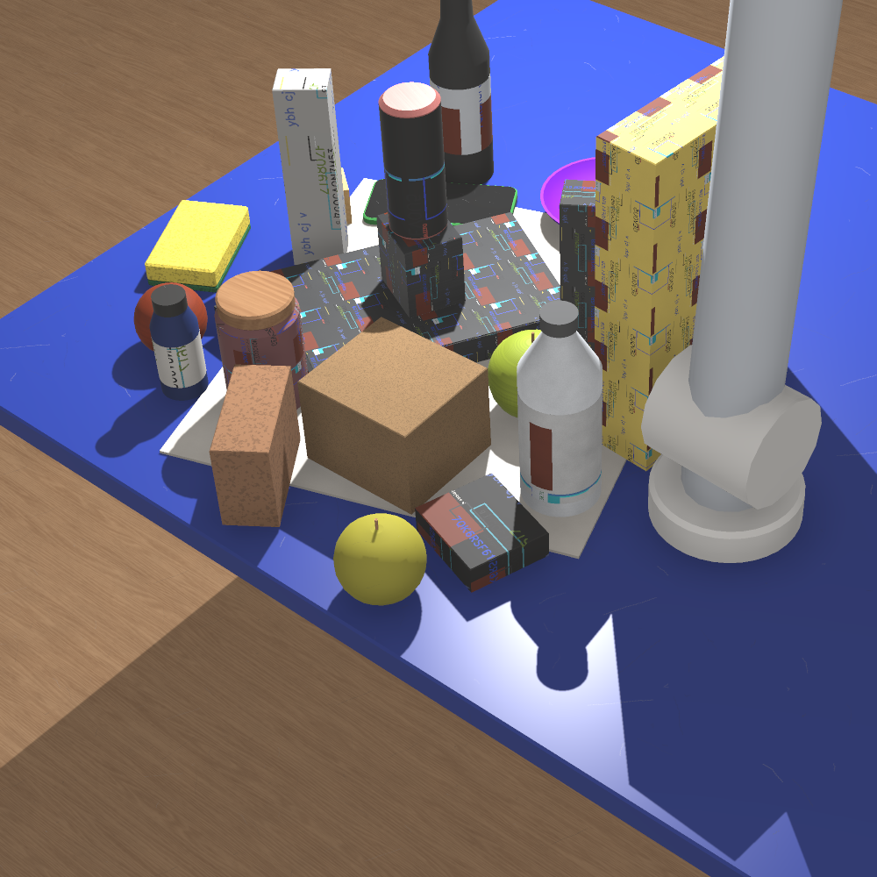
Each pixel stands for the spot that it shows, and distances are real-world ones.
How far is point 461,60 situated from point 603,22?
38.1 cm

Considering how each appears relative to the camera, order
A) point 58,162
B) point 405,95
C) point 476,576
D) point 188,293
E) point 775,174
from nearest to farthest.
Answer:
1. point 775,174
2. point 476,576
3. point 405,95
4. point 188,293
5. point 58,162

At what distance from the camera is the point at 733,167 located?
4.252ft

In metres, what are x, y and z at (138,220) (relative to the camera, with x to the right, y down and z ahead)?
(-0.513, -0.372, 3.197)

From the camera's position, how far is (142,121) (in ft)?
11.25

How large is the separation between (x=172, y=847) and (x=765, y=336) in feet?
3.82

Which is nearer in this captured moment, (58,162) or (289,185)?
(289,185)

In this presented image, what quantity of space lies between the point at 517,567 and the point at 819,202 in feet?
1.91

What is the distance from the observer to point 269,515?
1535mm

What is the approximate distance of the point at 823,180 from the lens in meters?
1.88

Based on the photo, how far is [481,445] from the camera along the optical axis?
5.224 ft

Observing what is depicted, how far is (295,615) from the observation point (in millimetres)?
2499

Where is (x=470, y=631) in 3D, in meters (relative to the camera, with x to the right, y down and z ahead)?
(0.025, 0.149, 1.452)

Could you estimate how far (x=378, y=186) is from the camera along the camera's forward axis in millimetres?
1889

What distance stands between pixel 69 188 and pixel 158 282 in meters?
1.55

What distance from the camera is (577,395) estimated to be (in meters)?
1.45

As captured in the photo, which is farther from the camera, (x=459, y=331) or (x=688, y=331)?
(x=459, y=331)

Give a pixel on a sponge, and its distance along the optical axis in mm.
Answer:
[198,245], 1803 mm
